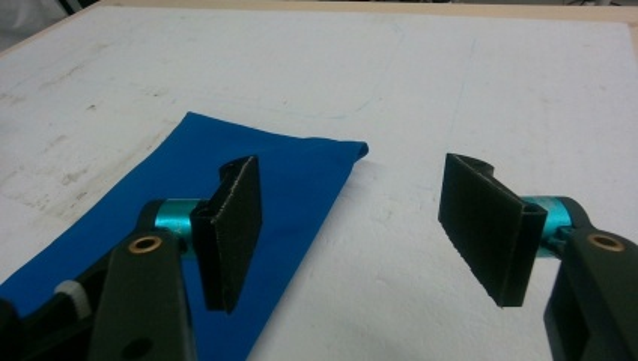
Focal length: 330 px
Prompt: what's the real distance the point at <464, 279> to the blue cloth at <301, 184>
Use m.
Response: Around 0.114m.

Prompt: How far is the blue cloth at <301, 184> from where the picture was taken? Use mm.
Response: Around 224mm.

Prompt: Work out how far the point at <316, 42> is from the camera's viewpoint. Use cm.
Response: Around 37.2cm.

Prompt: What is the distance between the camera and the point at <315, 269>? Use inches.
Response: Around 7.4in.

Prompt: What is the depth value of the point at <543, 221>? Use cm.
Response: Around 7.1cm.

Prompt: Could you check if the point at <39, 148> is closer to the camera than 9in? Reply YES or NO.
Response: NO.

